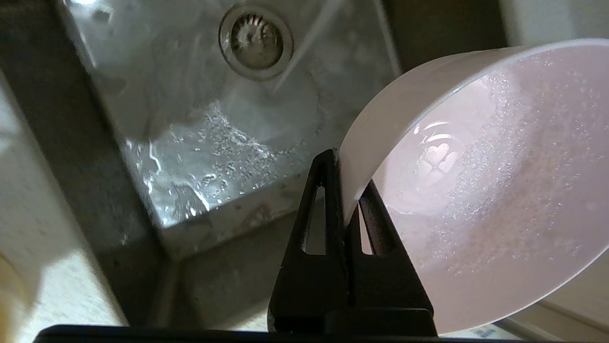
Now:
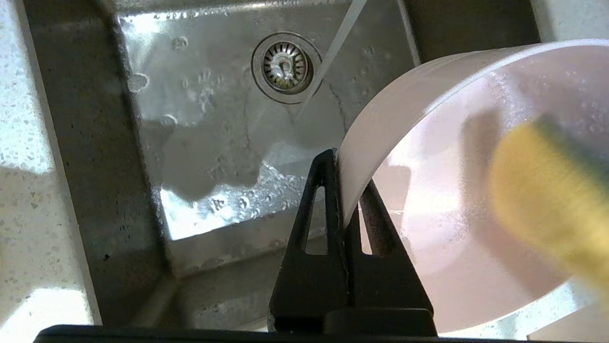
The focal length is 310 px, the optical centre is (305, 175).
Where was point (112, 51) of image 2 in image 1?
[64, 37]
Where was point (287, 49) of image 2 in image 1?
[254, 21]
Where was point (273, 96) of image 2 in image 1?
[245, 72]
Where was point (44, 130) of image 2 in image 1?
[32, 150]
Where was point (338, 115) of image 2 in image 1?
[312, 86]
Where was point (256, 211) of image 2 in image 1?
[241, 189]
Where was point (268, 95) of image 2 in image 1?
[239, 71]
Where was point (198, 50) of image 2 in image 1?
[159, 27]
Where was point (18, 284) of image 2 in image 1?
[41, 301]
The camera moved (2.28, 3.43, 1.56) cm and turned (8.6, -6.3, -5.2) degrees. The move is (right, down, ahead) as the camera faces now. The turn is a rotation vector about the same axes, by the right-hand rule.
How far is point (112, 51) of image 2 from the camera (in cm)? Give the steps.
Same point in image 1: (64, 37)
Lens distortion: small
Corrected for the turn = (64, 37) rotated by (-8.6, 6.3, 5.2) degrees = (135, 80)
Parallax in y = 80 - 51 = 29 px
Pixels from centre = 80 - 175 = -95 px
Depth = (focal length · move down - pixels from centre · move ahead) / parallax = (310 · 3.43 - (-95) · 1.56) / 29 = (1063.3 - (-148.2)) / 29 = 1211.5 / 29 = 41.8 cm
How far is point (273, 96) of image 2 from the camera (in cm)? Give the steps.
Same point in image 1: (245, 72)
Lens distortion: small
Corrected for the turn = (245, 72) rotated by (-8.6, 6.3, 5.2) degrees = (288, 119)
Parallax in y = 119 - 96 = 23 px
Pixels from centre = 119 - 175 = -56 px
Depth = (focal length · move down - pixels from centre · move ahead) / parallax = (310 · 3.43 - (-56) · 1.56) / 23 = (1063.3 - (-87.36)) / 23 = 1150.66 / 23 = 50.0 cm
